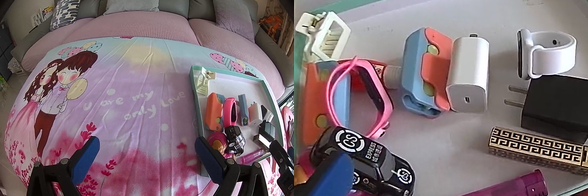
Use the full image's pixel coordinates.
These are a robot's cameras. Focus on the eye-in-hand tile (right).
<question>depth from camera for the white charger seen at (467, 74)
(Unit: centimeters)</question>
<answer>The camera is 19.5 centimeters from the white charger seen at (467, 74).</answer>
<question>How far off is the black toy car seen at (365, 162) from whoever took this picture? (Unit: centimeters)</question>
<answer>Estimated at 16.3 centimeters.</answer>
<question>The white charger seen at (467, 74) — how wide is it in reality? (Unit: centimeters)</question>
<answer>Something like 2.7 centimeters.</answer>
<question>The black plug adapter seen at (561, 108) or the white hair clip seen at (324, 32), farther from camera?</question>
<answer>The white hair clip is the more distant one.</answer>
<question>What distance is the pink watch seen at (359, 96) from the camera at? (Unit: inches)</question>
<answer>9.3 inches.</answer>
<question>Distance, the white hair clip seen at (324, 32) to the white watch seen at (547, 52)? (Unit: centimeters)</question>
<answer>I get 19.4 centimeters.</answer>
